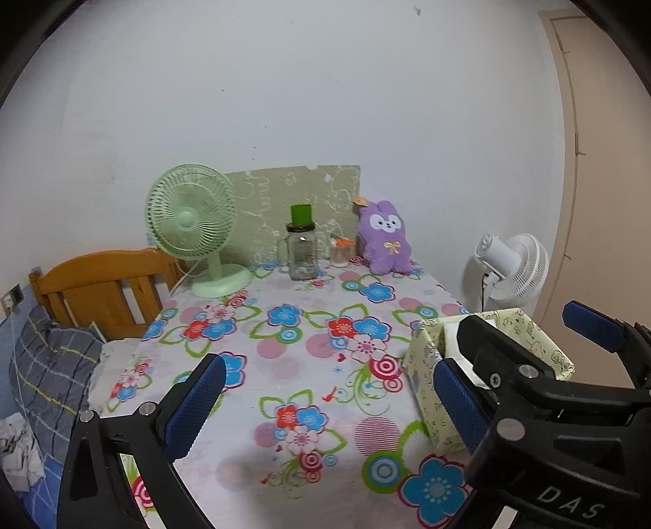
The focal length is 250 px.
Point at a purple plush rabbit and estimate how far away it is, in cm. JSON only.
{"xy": [381, 226], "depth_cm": 65.8}
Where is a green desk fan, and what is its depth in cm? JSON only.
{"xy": [191, 212], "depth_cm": 43.7}
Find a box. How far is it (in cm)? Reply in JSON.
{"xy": [428, 344], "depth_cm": 27.2}
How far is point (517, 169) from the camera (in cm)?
72.1
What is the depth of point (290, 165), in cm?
64.2
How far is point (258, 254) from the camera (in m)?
0.74
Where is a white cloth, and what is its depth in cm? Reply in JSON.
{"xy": [451, 329], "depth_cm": 29.5}
